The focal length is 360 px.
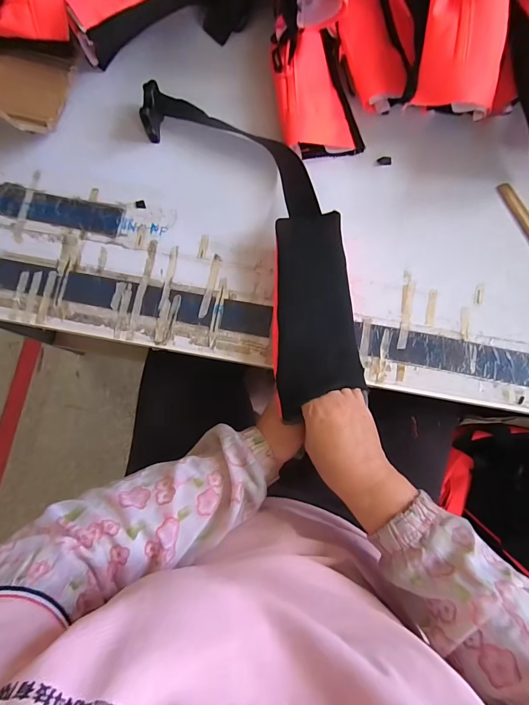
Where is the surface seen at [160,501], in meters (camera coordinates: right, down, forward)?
(-0.094, 0.135, 0.330)

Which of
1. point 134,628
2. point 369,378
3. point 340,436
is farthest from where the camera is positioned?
point 369,378

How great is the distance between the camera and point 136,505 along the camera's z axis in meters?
0.324

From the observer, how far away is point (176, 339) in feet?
1.443

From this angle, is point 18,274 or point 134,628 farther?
point 18,274

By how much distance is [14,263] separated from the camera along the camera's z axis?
45.8 centimetres

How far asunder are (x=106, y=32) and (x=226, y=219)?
290mm

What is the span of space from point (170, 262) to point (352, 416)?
28.6cm

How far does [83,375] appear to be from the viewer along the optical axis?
1159 millimetres

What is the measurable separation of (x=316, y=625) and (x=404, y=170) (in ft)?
1.626

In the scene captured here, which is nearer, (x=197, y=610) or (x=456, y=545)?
(x=197, y=610)

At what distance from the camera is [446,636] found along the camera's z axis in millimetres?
266

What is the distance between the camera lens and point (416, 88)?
0.423 meters

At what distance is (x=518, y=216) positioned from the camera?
453 millimetres

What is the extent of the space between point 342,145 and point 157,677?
0.526 metres

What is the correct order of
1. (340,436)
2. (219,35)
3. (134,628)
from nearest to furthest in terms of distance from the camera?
(134,628) → (340,436) → (219,35)

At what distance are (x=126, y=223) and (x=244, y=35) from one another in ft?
1.032

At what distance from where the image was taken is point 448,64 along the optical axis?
1.309 ft

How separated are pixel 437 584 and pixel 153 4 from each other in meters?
0.716

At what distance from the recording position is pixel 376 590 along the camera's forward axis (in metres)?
0.322

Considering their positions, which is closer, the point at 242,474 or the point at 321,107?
the point at 242,474

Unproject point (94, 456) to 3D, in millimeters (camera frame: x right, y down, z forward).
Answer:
(-544, 334, 1168)

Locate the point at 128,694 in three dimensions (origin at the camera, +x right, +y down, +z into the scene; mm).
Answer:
(-62, 157, 167)
